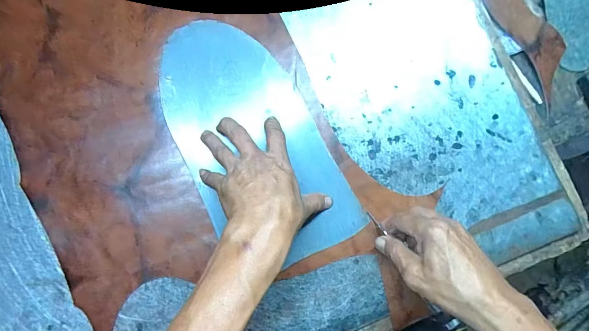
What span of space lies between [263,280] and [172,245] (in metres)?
0.162

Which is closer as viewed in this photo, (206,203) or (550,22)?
(206,203)

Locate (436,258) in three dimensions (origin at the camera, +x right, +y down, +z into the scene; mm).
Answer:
(125, 82, 304)

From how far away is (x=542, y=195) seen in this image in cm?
41.9

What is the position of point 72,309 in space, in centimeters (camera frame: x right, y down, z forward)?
(-23.6, 15.3, 36.8)

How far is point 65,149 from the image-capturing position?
38.0 centimetres

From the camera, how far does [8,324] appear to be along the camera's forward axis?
0.359 metres

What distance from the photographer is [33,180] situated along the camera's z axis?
371 millimetres

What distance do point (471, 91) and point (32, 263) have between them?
54.3 cm

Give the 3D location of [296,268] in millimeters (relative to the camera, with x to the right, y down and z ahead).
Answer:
(3, 119, 398)

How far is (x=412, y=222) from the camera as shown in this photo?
336 millimetres

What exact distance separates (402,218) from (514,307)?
11.7 centimetres

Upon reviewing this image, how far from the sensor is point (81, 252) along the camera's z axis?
0.372 meters

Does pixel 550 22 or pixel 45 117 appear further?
pixel 550 22

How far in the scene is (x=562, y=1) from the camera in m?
0.473

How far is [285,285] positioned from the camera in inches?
15.55

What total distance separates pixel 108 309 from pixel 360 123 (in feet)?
1.147

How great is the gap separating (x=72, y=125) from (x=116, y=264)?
0.161 metres

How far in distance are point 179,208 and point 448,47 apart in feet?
1.250

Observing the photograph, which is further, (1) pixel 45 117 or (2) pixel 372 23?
(2) pixel 372 23

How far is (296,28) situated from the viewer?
42.5 centimetres
